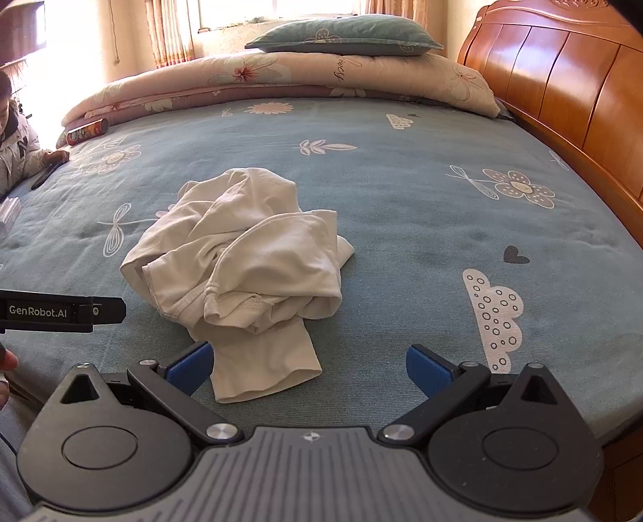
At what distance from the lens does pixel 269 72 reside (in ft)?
2.759

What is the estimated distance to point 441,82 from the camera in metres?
0.785

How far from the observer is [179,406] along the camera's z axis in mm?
65

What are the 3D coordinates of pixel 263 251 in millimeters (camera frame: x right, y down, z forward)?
(-38, -20, 234)

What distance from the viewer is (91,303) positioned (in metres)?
0.148

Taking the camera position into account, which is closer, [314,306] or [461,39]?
[314,306]

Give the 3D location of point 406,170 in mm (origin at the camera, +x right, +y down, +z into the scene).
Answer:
(163, -184, 477)

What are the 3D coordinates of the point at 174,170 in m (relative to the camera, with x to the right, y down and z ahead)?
(-0.271, -0.210, 0.521)

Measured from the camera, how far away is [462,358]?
0.234 metres

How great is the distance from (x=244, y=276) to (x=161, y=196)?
33.1 centimetres

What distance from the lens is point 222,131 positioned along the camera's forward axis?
2.195ft

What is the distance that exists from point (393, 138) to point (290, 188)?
0.427 m

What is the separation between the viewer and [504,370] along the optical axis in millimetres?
221

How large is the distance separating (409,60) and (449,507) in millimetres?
1153

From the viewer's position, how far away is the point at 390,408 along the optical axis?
210 mm

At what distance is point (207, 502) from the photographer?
0.037 meters

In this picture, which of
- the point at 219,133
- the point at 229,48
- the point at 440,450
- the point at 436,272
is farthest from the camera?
the point at 229,48

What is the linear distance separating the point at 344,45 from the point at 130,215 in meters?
0.920

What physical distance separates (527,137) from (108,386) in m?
1.093

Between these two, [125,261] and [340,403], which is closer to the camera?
[340,403]

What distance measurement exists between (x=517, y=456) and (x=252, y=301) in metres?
0.205

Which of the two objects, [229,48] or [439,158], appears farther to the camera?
[229,48]

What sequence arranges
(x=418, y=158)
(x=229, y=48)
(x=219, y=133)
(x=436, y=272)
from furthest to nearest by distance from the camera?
(x=229, y=48)
(x=219, y=133)
(x=418, y=158)
(x=436, y=272)
